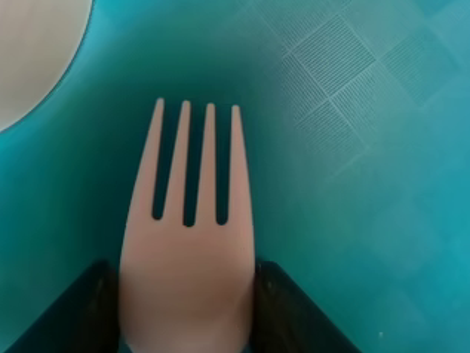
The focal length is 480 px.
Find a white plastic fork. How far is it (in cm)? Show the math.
Position in the image: (189, 266)
Edge pixels: (124, 238), (253, 242)
Span in pixels = √((253 − 124)² + (242 − 238)²) = 129 px
Physical span ≈ 2.3 cm
Depth = focal length × physical span / span in pixels = 480 × 2.3 / 129 = 8.6 cm
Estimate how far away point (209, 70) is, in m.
0.101
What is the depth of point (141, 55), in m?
0.102
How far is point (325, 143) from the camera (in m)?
0.099
